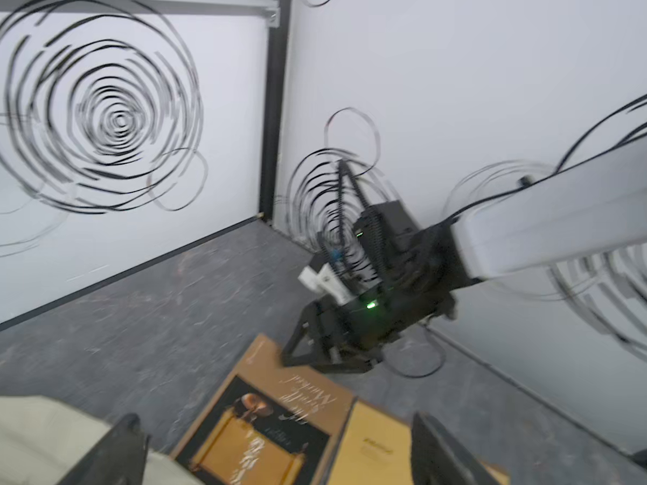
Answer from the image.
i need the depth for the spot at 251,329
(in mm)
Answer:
around 553 mm
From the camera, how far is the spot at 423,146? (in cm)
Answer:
around 58.8 cm
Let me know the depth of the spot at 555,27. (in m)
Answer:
around 0.445 m
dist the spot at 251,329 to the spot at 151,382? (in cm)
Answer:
around 15.6 cm
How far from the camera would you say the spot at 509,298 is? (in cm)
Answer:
around 58.5 cm
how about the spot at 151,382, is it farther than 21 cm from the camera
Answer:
yep
